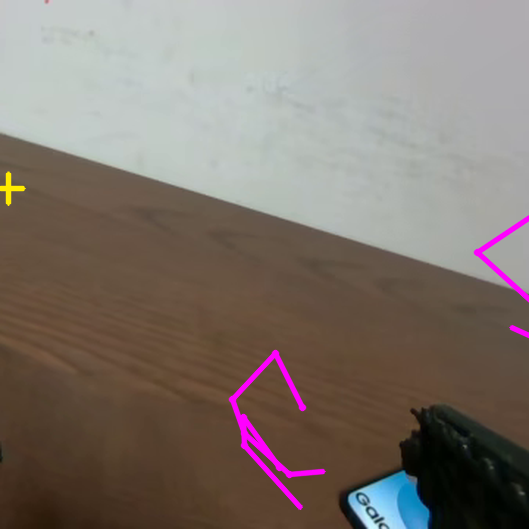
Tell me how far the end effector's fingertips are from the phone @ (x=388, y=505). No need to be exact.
254 mm
